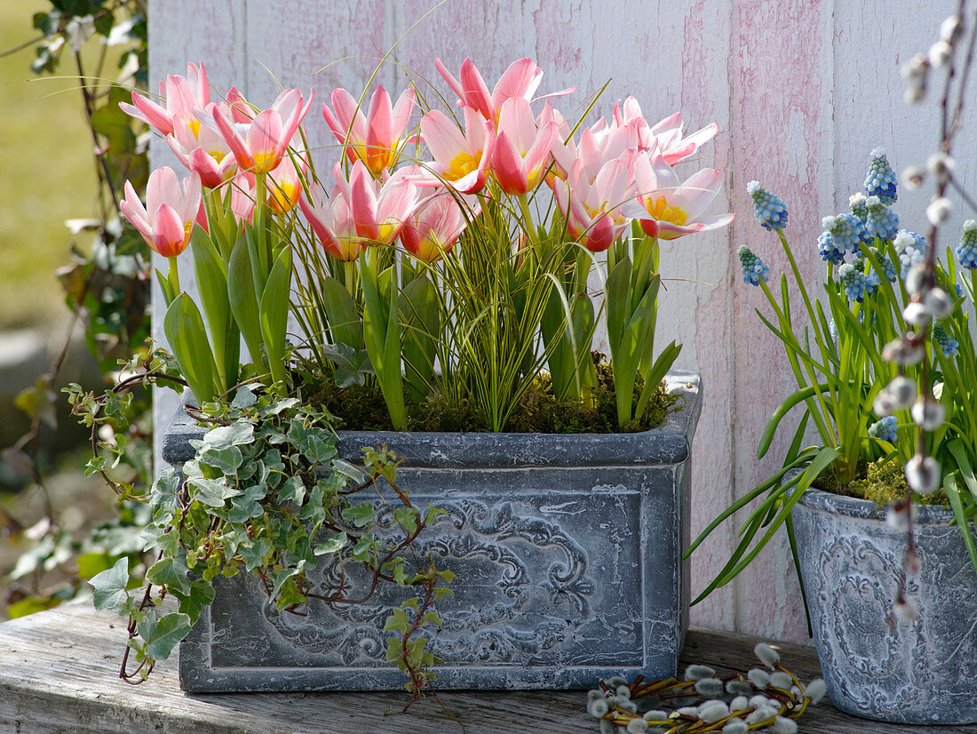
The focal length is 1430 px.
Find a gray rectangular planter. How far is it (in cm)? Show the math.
Position in the image: (511, 561)
Endpoints: (183, 651), (687, 514)
Span in the image = √((687 − 183)² + (651 − 514)²) = 522 px
Actual span ≈ 32.8 cm
Depth = focal length × actual span ÷ span in the image = 1430 × 32.8 ÷ 522 = 89.9 cm
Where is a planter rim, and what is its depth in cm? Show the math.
Position in the image: (511, 444)
Endpoints: (163, 452), (691, 437)
Span in the image = √((691 − 163)² + (452 − 437)²) = 528 px
Actual span ≈ 32.4 cm
Depth = focal length × actual span ÷ span in the image = 1430 × 32.4 ÷ 528 = 87.8 cm
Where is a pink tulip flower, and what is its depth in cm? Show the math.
Position in the image: (674, 199)
Endpoints: (637, 188), (733, 216)
Span in the image = √((733 − 637)² + (216 − 188)²) = 100 px
Actual span ≈ 6.1 cm
Depth = focal length × actual span ÷ span in the image = 1430 × 6.1 ÷ 100 = 87.2 cm
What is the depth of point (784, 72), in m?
1.004
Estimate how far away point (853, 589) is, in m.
0.853
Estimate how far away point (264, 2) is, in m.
1.142
